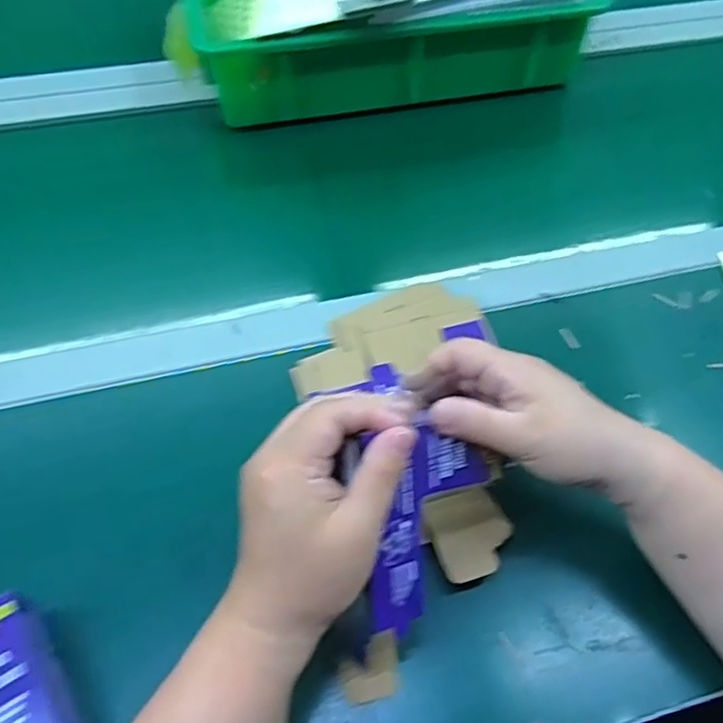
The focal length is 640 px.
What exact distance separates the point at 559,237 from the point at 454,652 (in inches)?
26.76

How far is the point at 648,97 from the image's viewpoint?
4.531 feet

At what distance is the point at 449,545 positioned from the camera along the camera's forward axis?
39.2cm

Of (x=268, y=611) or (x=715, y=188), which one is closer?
(x=268, y=611)

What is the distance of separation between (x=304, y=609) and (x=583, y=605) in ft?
0.604

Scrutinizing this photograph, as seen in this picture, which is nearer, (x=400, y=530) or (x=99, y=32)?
(x=400, y=530)

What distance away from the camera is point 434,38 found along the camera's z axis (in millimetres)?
609

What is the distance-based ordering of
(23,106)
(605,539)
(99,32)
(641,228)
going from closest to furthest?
1. (605,539)
2. (23,106)
3. (99,32)
4. (641,228)

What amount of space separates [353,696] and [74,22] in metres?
1.431

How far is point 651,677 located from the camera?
1.174ft

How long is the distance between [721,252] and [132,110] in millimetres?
599

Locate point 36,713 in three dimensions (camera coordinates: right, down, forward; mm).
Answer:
(-154, 168, 318)

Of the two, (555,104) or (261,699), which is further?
(555,104)

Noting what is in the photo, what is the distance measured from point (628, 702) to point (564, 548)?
90mm

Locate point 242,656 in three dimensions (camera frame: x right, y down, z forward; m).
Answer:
(-0.052, 0.132, 0.293)

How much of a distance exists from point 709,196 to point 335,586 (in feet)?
4.690

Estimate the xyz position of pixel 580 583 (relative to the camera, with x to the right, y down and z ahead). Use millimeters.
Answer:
(136, 137, 386)

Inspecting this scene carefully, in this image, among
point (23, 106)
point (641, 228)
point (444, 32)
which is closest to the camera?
point (444, 32)

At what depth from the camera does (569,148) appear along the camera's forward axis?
79.8 cm

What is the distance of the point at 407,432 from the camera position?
30.9 centimetres

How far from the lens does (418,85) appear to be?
0.661m

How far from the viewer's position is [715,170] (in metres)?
1.344

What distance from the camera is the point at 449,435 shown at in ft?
1.104
